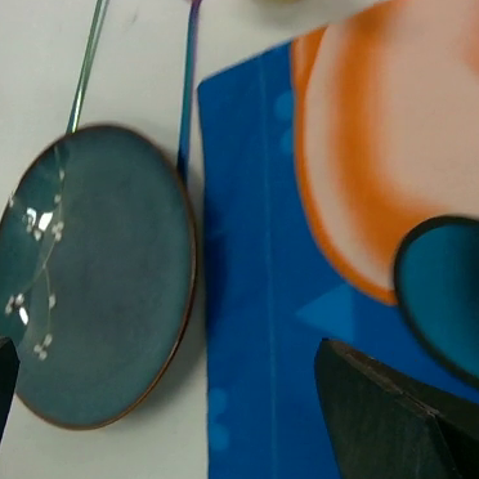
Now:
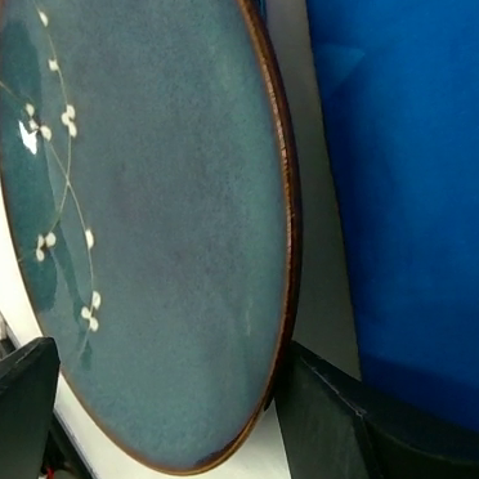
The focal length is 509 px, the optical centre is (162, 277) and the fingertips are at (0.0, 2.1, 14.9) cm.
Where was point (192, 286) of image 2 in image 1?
[126, 325]
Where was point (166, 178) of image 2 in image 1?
[120, 269]
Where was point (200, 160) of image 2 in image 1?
[146, 261]
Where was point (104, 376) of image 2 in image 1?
[47, 385]
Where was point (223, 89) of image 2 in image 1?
[166, 231]
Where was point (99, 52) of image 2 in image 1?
[92, 199]
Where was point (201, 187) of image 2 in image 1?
[143, 274]
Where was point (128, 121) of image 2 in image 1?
[101, 237]
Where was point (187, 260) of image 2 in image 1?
[125, 311]
